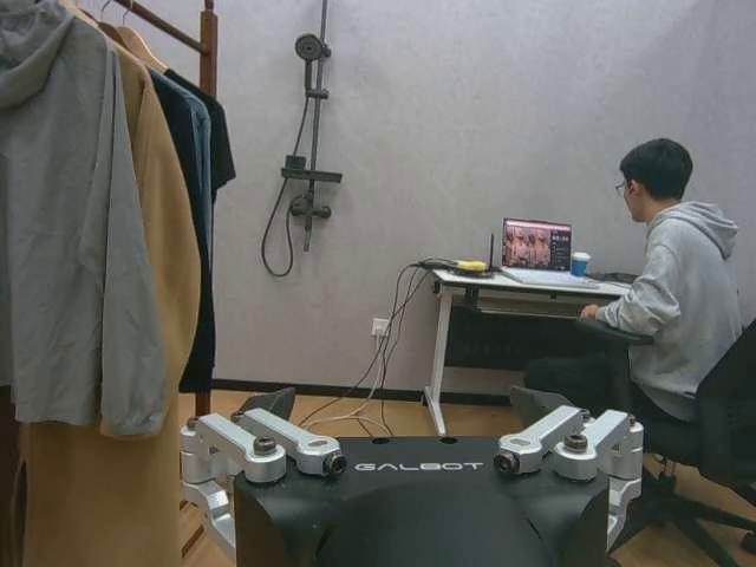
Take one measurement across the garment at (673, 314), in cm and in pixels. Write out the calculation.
Real size: about 55.2 cm
Endpoints: (636, 382), (726, 218)
Size in the image = sqrt((726 - 636)^2 + (382 - 218)^2) = 187 px
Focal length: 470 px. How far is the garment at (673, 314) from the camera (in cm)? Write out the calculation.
Distance = focal length * real size / size in the image = 470 * 55.2 / 187 = 138.7 cm
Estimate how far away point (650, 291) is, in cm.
129.6
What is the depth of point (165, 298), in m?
0.819
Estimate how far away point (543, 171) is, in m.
2.281
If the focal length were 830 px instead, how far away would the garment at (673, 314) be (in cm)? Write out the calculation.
Distance = focal length * real size / size in the image = 830 * 55.2 / 187 = 245.0 cm
